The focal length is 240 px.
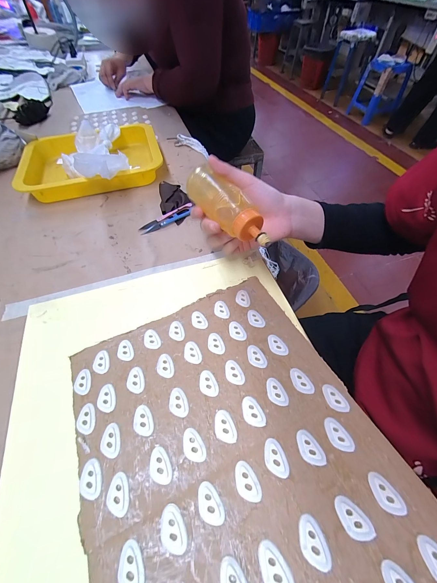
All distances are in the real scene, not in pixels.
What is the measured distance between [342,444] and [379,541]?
54 mm

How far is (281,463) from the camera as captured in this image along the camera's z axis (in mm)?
208

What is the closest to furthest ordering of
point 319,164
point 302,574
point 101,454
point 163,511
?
point 302,574 → point 163,511 → point 101,454 → point 319,164

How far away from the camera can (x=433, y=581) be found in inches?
6.69

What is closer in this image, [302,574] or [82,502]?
[302,574]

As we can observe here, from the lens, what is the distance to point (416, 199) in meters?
0.281

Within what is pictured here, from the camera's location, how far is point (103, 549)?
0.603ft

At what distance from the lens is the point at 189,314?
0.976ft

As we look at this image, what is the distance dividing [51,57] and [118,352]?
137.5 cm

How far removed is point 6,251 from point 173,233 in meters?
0.249

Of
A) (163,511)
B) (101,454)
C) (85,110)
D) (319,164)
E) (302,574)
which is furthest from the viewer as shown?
(319,164)

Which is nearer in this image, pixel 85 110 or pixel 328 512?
pixel 328 512

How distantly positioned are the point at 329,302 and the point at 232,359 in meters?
1.037

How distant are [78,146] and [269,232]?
0.427 meters

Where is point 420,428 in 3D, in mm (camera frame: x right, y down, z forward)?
(241, 161, 311)

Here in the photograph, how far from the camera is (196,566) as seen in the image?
176mm

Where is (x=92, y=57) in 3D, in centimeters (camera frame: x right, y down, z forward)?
(-58.1, -107.9, 101.2)

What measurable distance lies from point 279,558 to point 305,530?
0.024 metres

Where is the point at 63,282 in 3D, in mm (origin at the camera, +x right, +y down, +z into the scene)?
(-211, -14, 322)

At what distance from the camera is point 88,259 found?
0.346 m

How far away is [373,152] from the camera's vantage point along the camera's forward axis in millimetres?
1814

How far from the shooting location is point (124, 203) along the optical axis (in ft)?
1.337
